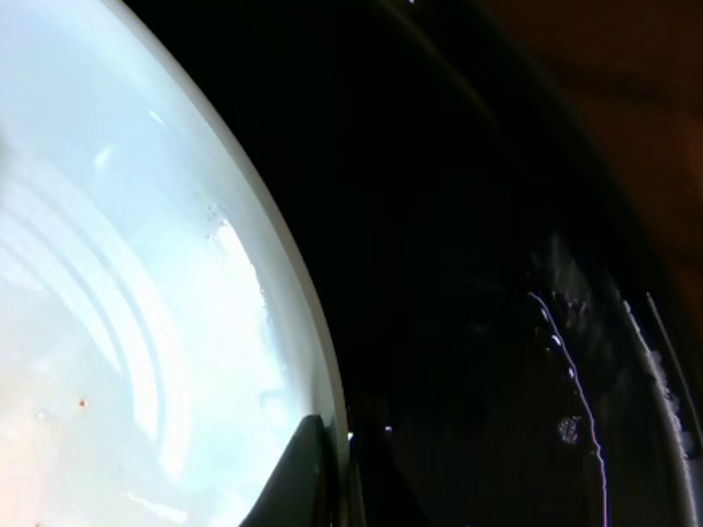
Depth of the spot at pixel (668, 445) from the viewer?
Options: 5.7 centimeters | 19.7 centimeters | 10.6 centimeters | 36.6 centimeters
10.6 centimeters

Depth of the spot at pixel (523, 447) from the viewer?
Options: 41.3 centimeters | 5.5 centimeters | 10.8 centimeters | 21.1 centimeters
10.8 centimeters

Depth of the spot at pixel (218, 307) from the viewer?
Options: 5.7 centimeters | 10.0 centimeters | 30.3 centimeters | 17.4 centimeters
10.0 centimeters

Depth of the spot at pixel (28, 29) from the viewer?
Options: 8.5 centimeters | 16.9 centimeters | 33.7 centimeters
8.5 centimeters

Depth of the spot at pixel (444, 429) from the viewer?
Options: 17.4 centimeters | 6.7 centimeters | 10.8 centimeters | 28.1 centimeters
10.8 centimeters

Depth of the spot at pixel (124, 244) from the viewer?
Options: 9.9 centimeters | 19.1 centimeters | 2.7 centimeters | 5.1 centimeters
9.9 centimeters

